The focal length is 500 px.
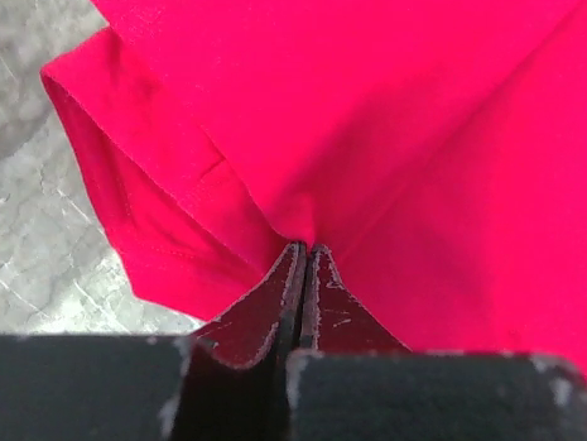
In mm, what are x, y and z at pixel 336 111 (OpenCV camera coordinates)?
(13, -32, 143)

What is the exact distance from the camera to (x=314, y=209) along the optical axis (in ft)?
0.50

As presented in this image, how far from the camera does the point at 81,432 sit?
0.03 meters

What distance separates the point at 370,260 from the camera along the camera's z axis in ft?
0.56

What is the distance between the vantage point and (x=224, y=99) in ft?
0.47

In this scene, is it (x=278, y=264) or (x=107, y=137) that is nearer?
(x=278, y=264)

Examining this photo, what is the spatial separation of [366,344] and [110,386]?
0.166 feet

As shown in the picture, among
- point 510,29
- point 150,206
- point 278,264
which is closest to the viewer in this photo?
point 278,264

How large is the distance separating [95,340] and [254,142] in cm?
11.3

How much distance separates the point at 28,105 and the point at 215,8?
78 millimetres

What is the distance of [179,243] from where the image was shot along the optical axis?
0.17 m

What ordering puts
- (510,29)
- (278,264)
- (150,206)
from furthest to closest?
1. (150,206)
2. (510,29)
3. (278,264)

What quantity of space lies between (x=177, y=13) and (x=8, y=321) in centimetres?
13.5

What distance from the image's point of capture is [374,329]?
84 mm

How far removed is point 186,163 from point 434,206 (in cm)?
8.3

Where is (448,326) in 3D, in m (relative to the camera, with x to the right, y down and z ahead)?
(0.056, 0.038, 0.177)

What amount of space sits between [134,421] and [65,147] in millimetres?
164

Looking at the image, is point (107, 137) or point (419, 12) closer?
point (419, 12)

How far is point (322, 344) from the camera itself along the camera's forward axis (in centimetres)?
7.7

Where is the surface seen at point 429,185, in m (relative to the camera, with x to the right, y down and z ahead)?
(0.046, -0.012, 0.165)

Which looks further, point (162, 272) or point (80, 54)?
point (162, 272)

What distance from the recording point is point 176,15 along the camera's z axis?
5.54 inches

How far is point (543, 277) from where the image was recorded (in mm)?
171
